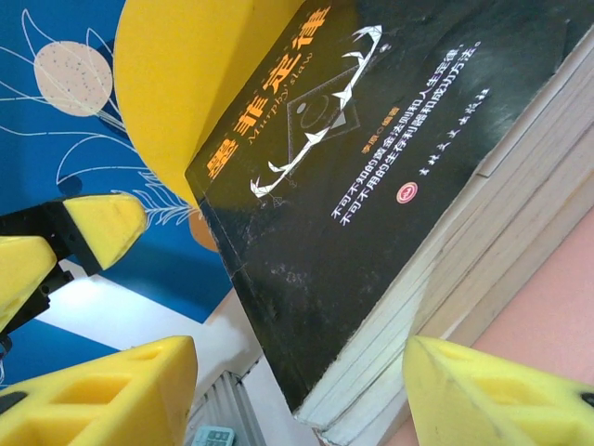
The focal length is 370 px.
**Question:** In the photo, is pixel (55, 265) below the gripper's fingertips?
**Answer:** No.

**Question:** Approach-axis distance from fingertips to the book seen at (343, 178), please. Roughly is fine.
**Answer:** Moving straight along its axis, the tool tip reaches the level of the book seen at (343, 178) after 6 cm.

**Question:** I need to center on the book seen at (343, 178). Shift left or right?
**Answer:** To reach the book seen at (343, 178), the hand has to go right.

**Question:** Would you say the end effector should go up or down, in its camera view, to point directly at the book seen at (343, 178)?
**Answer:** In the wrist camera image, pointing straight at the book seen at (343, 178) requires the gripper to move up.

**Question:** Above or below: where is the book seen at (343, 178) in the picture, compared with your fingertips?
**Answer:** In the picture, the book seen at (343, 178) is above the fingertips.

